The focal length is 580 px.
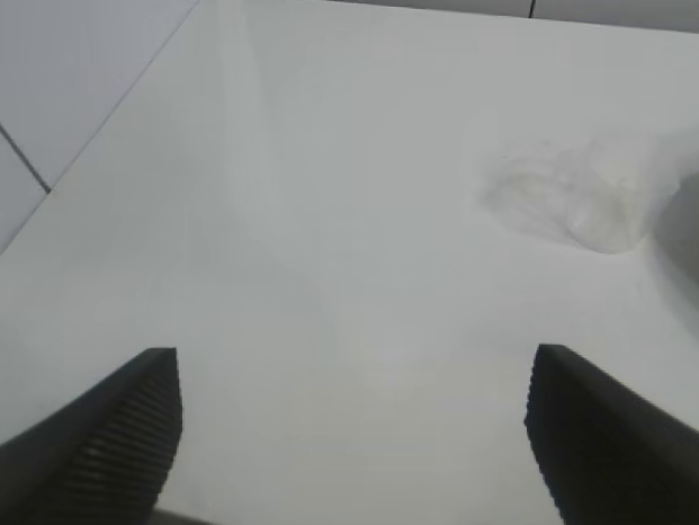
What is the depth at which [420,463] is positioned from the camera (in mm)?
374

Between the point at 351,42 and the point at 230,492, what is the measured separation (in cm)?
47.2

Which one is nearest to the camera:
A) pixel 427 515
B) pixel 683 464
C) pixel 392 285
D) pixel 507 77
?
pixel 683 464

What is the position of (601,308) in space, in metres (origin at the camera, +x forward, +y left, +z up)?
(0.433, -0.188, -0.034)

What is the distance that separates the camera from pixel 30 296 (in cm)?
45.7

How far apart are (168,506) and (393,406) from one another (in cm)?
15.3

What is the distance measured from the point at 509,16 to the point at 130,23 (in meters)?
0.41

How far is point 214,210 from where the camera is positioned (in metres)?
0.50

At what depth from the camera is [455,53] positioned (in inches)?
24.21

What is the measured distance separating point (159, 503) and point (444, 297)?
237 mm

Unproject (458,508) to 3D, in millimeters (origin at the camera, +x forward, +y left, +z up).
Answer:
(358, -66, -150)

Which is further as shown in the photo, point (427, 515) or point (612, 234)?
point (612, 234)

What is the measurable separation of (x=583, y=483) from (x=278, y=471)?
0.30m

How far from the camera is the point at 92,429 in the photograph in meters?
0.09

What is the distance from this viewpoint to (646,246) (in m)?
0.46

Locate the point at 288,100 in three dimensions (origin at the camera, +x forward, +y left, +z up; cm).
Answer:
(58.0, 6.1, 16.1)

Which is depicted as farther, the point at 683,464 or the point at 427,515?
the point at 427,515

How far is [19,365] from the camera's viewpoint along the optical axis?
0.42m

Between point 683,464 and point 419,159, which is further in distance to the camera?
point 419,159

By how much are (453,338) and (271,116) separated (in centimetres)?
28.8

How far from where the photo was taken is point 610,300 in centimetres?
43.6

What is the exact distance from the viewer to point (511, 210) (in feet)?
1.60

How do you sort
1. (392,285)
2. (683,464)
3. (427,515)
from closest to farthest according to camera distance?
(683,464) → (427,515) → (392,285)
